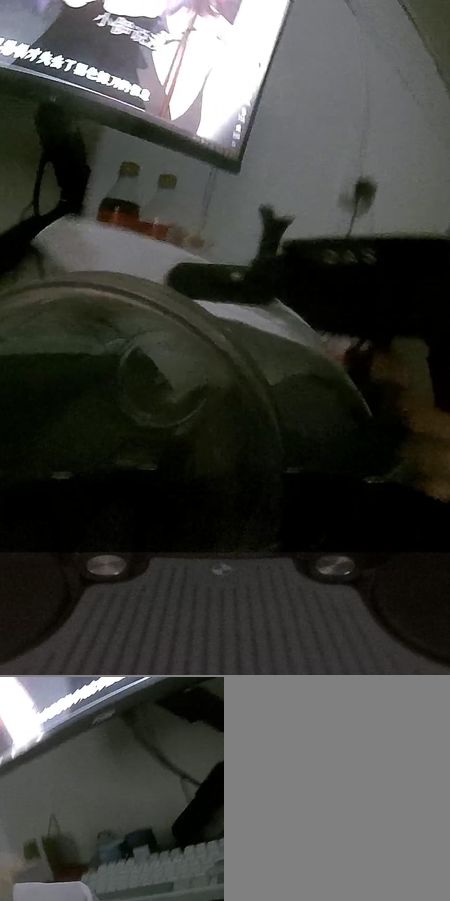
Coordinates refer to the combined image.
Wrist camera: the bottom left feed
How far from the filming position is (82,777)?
72.7cm

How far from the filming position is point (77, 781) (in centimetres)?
73.4

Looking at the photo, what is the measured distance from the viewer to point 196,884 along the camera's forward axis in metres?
0.333

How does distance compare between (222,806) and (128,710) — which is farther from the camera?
(222,806)

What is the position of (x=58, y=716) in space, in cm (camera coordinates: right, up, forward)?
(-7.6, 10.8, 42.0)

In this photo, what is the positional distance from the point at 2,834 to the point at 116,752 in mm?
463

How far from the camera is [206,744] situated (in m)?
0.582

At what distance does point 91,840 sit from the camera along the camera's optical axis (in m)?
0.743

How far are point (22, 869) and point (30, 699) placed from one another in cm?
30.6

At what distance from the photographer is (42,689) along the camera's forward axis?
0.422 meters

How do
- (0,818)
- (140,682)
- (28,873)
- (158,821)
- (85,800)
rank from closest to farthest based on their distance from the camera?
(140,682)
(28,873)
(158,821)
(85,800)
(0,818)

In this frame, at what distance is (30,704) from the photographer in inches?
17.14

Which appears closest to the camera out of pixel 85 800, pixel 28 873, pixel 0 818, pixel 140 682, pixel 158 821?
pixel 140 682

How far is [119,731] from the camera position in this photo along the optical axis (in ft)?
2.190

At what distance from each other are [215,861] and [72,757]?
46.8 centimetres

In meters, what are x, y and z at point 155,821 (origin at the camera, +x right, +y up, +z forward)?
(0.100, -0.070, 0.658)

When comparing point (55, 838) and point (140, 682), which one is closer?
point (140, 682)

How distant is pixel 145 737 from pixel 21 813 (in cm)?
42.4

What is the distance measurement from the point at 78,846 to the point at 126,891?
390 mm

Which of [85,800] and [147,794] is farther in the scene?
[85,800]

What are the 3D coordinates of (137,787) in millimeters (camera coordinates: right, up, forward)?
(57, 5, 670)

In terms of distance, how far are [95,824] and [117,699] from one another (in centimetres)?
41.0

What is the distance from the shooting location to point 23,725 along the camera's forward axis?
448mm
